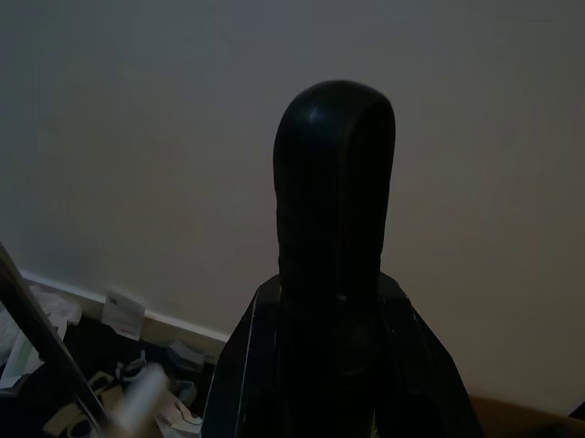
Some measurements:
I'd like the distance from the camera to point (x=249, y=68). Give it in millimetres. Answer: From the lens, point (x=249, y=68) is about 461 millimetres away.
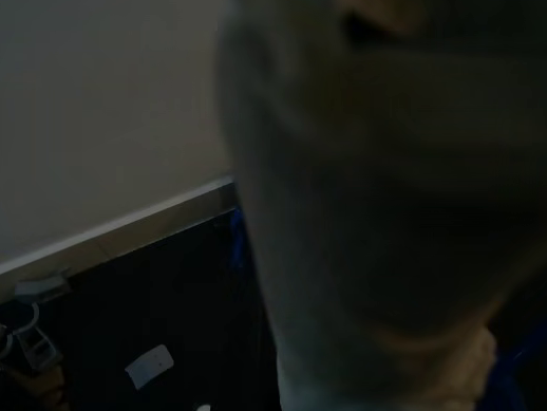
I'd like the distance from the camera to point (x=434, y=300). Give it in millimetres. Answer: From the lens, point (x=434, y=300) is about 62 millimetres away.
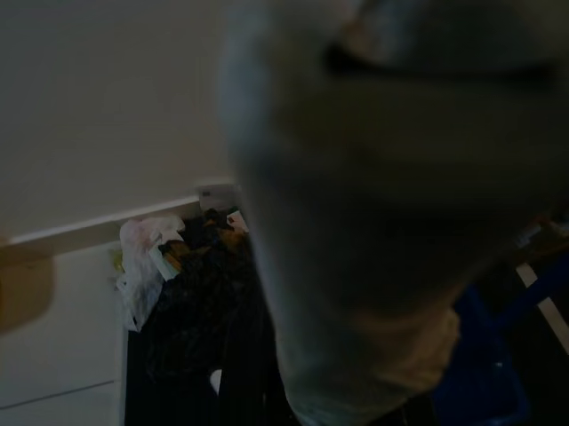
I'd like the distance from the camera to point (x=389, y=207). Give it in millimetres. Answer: From the lens, point (x=389, y=207) is about 63 millimetres away.
